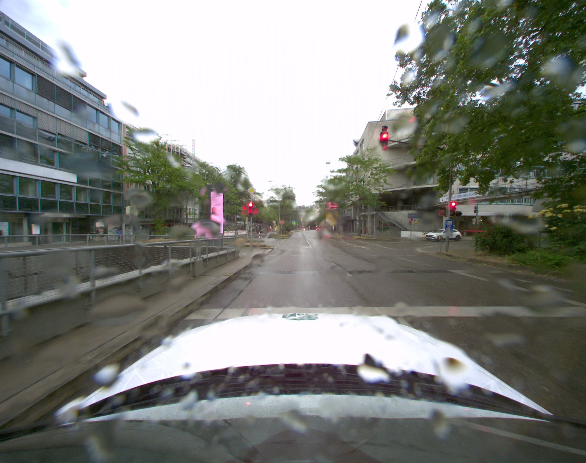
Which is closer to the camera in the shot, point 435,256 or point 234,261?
point 234,261

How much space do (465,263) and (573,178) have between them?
39.4 feet

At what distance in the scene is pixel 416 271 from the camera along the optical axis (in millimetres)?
7962

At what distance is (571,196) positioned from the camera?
1172 cm

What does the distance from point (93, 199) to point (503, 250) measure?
41829 millimetres

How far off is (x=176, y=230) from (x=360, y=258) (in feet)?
97.4

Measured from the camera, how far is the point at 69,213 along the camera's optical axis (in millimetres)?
22536

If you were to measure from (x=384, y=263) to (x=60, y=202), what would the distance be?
29.9 metres

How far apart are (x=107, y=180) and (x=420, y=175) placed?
34.2m

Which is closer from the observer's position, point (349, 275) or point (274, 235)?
point (349, 275)

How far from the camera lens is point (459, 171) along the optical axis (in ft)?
48.0

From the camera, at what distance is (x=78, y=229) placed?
2437cm

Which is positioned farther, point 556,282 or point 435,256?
point 435,256

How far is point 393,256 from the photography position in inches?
501

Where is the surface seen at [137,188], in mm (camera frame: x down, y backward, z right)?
(-6049, -32523, -23677)

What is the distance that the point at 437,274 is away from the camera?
24.1 ft

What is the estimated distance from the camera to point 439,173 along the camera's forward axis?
14.5 meters

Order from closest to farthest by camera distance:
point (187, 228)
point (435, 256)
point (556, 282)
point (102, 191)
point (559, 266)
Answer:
point (556, 282), point (559, 266), point (435, 256), point (102, 191), point (187, 228)

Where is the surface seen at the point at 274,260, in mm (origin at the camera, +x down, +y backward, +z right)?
(1521, -11306, -1176)

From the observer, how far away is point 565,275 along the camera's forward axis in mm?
6742

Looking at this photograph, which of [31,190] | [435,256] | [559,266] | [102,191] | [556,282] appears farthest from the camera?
[102,191]

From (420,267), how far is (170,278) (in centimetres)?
897

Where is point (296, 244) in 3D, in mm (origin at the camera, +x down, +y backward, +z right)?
(1524, -24097, -73)
